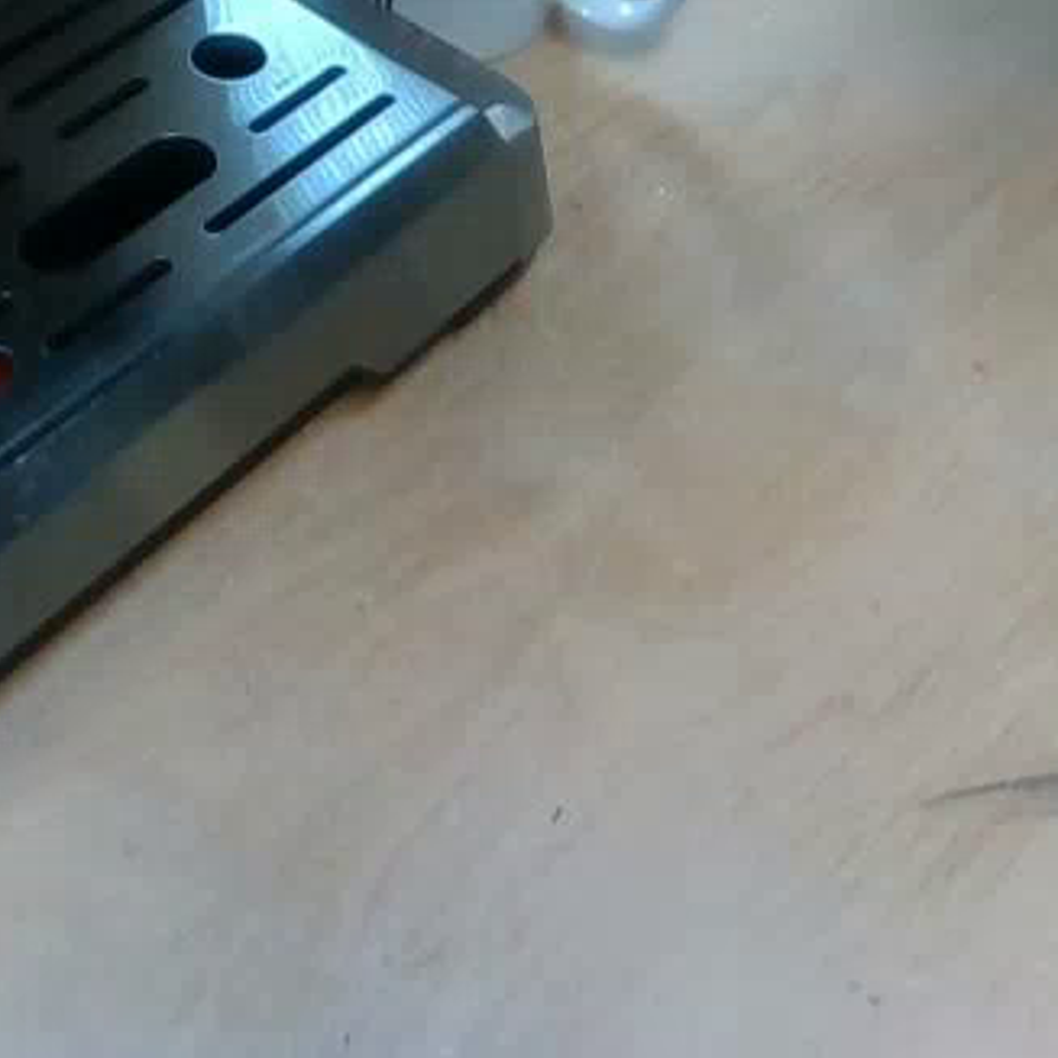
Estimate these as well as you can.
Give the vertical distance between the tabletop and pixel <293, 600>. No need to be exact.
0cm
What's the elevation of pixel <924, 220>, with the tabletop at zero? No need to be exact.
0cm
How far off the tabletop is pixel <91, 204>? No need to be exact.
5cm
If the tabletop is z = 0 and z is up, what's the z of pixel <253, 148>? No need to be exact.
6cm
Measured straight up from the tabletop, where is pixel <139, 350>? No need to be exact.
5cm
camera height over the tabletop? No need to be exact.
36cm
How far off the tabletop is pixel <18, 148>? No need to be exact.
6cm
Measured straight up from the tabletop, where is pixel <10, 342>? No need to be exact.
5cm
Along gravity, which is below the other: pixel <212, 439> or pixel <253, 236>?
pixel <212, 439>
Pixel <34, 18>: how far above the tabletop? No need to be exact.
6cm
